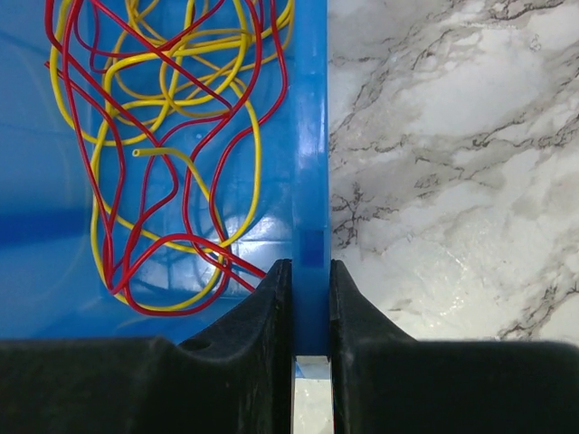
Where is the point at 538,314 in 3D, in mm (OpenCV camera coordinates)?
(144, 56, 212)

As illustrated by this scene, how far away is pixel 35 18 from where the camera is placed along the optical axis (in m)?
0.214

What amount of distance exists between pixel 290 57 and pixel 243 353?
0.183 meters

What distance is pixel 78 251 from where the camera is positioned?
226 millimetres

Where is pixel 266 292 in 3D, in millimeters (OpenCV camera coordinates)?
(-6, 21, 108)

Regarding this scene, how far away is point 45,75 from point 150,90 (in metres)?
0.049

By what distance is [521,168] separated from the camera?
8.17 inches

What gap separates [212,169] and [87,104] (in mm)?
77

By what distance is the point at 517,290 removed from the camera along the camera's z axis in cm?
21.3

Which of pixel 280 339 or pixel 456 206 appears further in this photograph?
pixel 456 206

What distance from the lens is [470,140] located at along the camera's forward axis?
210mm

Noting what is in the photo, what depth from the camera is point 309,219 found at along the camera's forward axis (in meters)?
0.113

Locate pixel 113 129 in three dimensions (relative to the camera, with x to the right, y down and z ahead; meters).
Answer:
(-0.096, -0.048, 0.226)

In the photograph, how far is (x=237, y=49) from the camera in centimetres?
21.5

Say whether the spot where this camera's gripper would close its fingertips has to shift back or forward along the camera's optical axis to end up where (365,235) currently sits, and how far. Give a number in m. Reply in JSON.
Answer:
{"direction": "forward", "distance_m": 0.073}

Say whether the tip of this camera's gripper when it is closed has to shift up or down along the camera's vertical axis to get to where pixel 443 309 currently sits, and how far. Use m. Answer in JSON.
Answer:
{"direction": "down", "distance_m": 0.034}

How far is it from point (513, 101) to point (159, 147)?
197 millimetres

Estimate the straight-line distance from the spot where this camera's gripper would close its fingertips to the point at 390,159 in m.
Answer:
0.098

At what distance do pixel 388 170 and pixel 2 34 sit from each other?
0.634 ft

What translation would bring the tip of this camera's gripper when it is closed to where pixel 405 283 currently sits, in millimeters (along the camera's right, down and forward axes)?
(58, 18, 72)

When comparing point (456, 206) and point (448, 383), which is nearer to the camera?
point (448, 383)

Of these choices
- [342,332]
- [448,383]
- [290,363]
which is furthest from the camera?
[290,363]

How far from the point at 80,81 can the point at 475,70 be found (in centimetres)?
21.8

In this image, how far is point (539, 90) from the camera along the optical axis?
8.01 inches

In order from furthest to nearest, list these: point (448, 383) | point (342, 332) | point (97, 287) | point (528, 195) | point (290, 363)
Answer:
point (97, 287) → point (528, 195) → point (290, 363) → point (342, 332) → point (448, 383)

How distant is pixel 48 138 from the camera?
20.8 cm

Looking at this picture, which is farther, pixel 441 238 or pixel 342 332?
pixel 441 238
